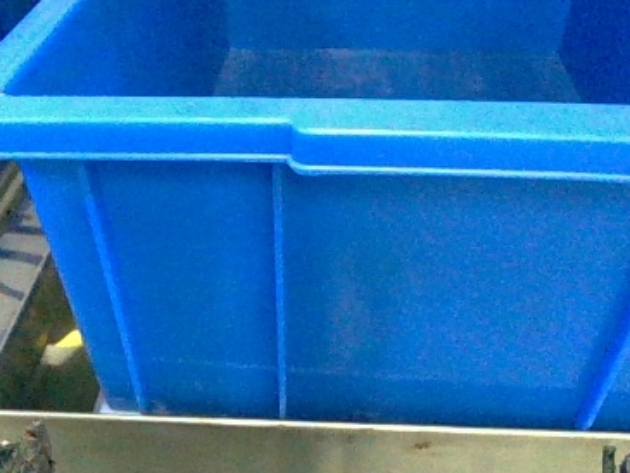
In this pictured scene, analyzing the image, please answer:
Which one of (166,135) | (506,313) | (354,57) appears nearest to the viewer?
(166,135)

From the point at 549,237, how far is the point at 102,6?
0.755ft

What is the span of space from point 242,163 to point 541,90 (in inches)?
18.05

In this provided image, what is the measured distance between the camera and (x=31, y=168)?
0.755ft

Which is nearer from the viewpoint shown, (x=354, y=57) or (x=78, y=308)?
(x=78, y=308)

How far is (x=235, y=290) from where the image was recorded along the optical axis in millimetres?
265

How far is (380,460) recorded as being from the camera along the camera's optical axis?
10.97 inches

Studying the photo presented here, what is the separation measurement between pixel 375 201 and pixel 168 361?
124mm

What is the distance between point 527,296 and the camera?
0.849 feet

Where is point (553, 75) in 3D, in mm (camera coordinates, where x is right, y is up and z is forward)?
(208, 140, 633)

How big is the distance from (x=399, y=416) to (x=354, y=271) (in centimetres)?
9.4

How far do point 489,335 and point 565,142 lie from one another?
97 millimetres

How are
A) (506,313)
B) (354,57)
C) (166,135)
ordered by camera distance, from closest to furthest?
(166,135)
(506,313)
(354,57)

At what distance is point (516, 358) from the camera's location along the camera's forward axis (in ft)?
0.924

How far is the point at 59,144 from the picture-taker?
21.5 centimetres

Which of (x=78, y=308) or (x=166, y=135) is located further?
(x=78, y=308)

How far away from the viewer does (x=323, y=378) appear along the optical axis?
29.7cm

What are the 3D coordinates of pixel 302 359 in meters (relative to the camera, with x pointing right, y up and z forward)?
(-0.005, -0.053, 0.290)

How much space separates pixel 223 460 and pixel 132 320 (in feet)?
0.232

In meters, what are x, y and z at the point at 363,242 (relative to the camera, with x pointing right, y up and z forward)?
(0.017, -0.003, 0.245)

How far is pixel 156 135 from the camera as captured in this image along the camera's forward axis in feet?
0.697

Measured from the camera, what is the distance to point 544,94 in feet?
1.993

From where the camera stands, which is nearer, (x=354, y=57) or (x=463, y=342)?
(x=463, y=342)
